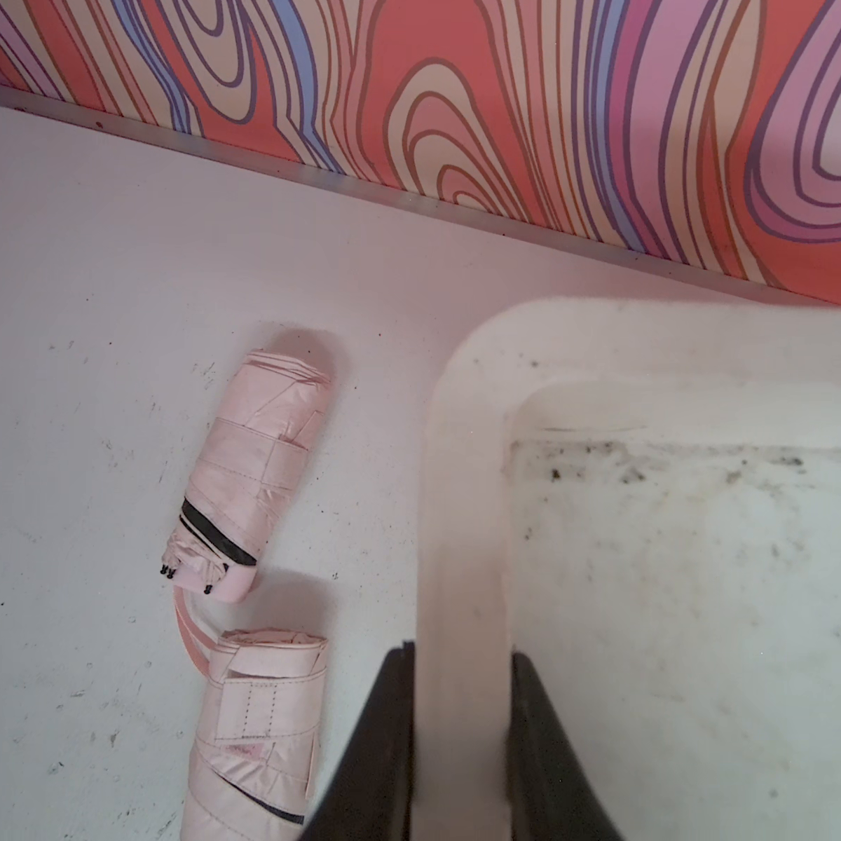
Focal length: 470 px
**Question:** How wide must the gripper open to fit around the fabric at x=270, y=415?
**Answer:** around 6.6 cm

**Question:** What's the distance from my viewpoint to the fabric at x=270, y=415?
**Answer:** around 31.3 cm

